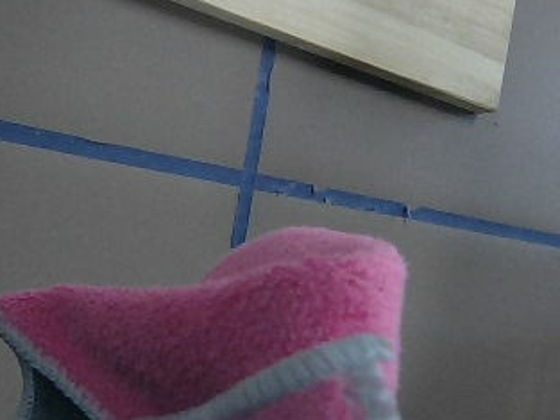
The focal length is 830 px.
Prompt: Checking: how far is point (63, 181) from my camera right now (cm)?
Response: 42.1 centimetres

Prompt: I need to know: is point (537, 315) over 40 centimetres from the camera? Return a boolean.
Response: true

Prompt: Where along the depth axis is point (317, 211), counting from the camera (cm)?
Response: 51.4 centimetres

Prompt: Determine the distance from point (145, 104) to point (319, 381). (Unit: cm)
Response: 31.5 centimetres

Prompt: Determine the distance from point (63, 181) to point (473, 118). (Unit: cm)
Response: 30.1 centimetres

Prompt: Would you say point (473, 118) or point (319, 381) is farther from the camera?
Response: point (473, 118)

Prompt: From the camera, how far is point (50, 370) (cm)?
Response: 18.5 centimetres

